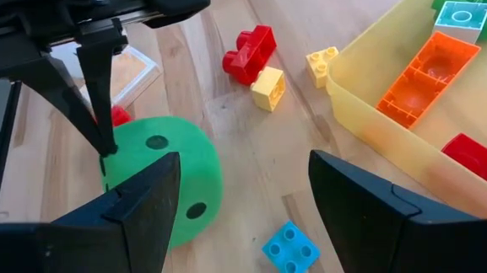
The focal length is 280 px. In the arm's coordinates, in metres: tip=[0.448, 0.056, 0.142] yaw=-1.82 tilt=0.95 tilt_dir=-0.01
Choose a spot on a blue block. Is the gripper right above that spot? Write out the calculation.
Blue block: pixel (290, 248)
Spot straight below the gripper: (289, 226)
Error right in the picture ~ -0.001 m
Error up in the picture ~ -0.015 m
Picture right, in the arm's axes = (cos(yaw), sin(yaw)) = (cos(-1.82), sin(-1.82)) = (-0.247, -0.969)
Picture up, in the arm's axes = (-sin(yaw), cos(yaw)) = (0.969, -0.247)
Move = error right * picture right + error up * picture up = -0.001 * (-0.247, -0.969) + (-0.015) * (0.969, -0.247) = (-0.014, 0.005) m
New position = tip + move = (0.448, 0.056) + (-0.014, 0.005) = (0.434, 0.061) m
Length of the move = sqrt((-0.014)**2 + 0.005**2) = 0.015 m
Lined up (within 0.02 m)? 0.015 < 0.02, so yes
